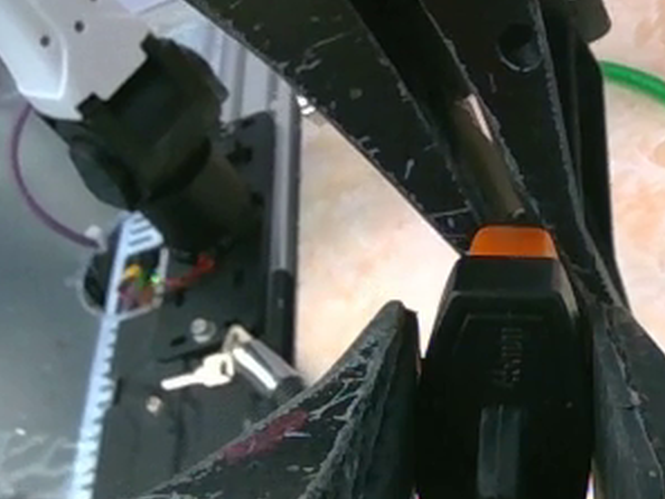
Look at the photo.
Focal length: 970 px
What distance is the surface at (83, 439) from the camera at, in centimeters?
60.7 centimeters
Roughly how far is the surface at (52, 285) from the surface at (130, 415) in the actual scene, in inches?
6.0 inches
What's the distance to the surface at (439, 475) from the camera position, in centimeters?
13.1 centimeters
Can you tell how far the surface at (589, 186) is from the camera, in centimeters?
21.2 centimeters
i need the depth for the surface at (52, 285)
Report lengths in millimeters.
716 millimeters
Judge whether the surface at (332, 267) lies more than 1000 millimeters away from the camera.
No
